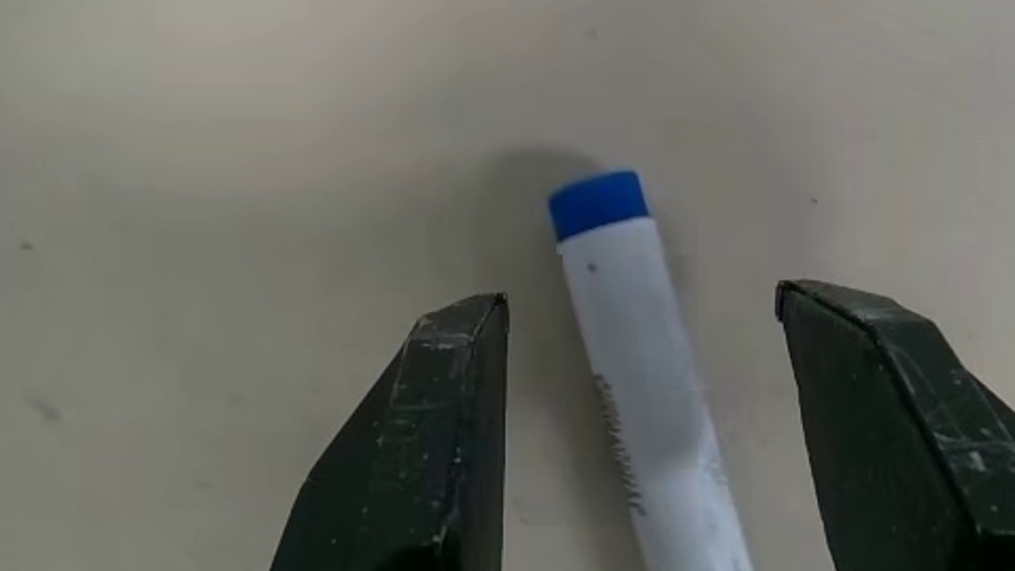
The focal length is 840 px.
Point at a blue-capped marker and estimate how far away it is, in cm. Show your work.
Pixel: (663, 436)
Endpoints: (623, 468), (717, 441)
Size in the image = √((717 − 623)² + (468 − 441)²) = 98 px
Physical size ≈ 1.4 cm
Depth = focal length × physical size ÷ size in the image = 840 × 1.4 ÷ 98 = 12.0 cm
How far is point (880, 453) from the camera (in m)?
0.076
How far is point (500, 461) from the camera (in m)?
0.098
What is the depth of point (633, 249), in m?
0.118
